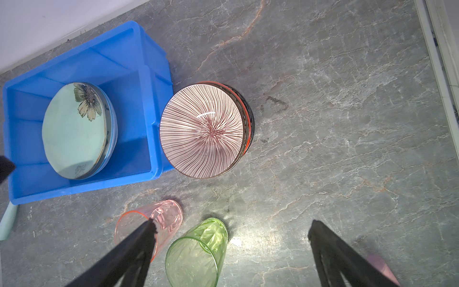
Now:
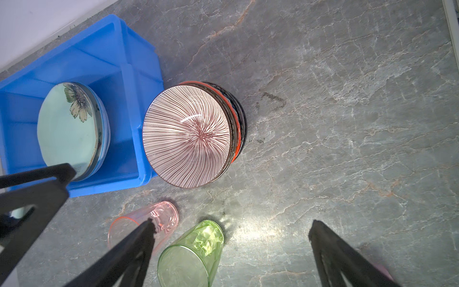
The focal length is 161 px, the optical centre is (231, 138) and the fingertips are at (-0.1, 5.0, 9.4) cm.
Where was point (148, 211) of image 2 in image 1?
[153, 208]
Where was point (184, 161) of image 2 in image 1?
[196, 155]
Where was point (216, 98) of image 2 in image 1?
[230, 95]
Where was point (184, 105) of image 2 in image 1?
[197, 103]
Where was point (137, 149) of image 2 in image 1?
[151, 143]
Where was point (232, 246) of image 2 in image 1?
[236, 243]
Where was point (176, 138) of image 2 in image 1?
[188, 135]
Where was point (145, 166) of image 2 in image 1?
[158, 160]
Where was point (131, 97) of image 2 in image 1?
[146, 96]
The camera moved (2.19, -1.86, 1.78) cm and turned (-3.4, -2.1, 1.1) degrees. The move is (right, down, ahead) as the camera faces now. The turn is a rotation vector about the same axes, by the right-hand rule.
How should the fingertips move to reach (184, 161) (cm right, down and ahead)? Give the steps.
Same point in image 1: (196, 155)
Lens distortion: small
Without the rotation = (196, 155) rotated by (3.4, 2.1, -1.1) degrees = (203, 146)
Disparity in x = 203 - 184 = 19 px
Pixels from centre = 203 - 231 = -28 px
Depth = (focal length · move right - pixels from centre · move ahead) / disparity = (161 · 2.19 - (-28) · 1.78) / 19 = (352.59 - (-49.84)) / 19 = 402.43 / 19 = 21.2 cm
Right of the camera ≈ -6.3 cm
Down from the camera ≈ 2.9 cm
Offset = (right, down, depth) - fingertips = (-6.3, 2.9, 21.2) - (-0.1, 5.0, 9.4) = (-6.2, -2.1, 11.8) cm
Between the fingers? no
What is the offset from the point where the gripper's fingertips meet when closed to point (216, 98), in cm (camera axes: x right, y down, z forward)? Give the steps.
Same point in image 1: (230, 95)
Lens distortion: small
Without the rotation = (230, 95) rotated by (3.4, 2.1, -1.1) degrees = (235, 85)
Disparity in x = 235 - 216 = 19 px
Pixels from centre = 235 - 231 = 4 px
Depth = (focal length · move right - pixels from centre · move ahead) / disparity = (161 · 2.19 - 4 · 1.78) / 19 = (352.59 - 7.12) / 19 = 345.47 / 19 = 18.2 cm
Right of the camera ≈ -1.8 cm
Down from the camera ≈ -4.2 cm
Offset = (right, down, depth) - fingertips = (-1.8, -4.2, 18.2) - (-0.1, 5.0, 9.4) = (-1.7, -9.2, 8.8) cm
Between the fingers? no
